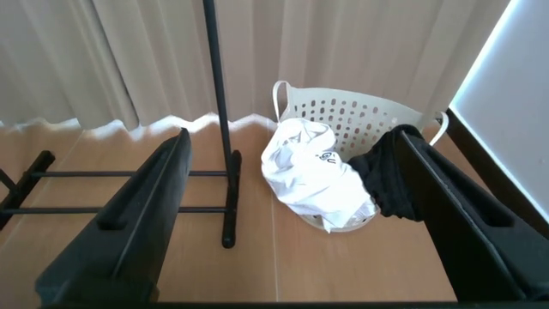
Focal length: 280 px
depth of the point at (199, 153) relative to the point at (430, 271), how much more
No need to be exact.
33 centimetres
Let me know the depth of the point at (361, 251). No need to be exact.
86 centimetres
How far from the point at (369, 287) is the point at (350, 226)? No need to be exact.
18 centimetres
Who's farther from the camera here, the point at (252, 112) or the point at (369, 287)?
The point at (252, 112)
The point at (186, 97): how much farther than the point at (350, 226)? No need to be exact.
30 centimetres
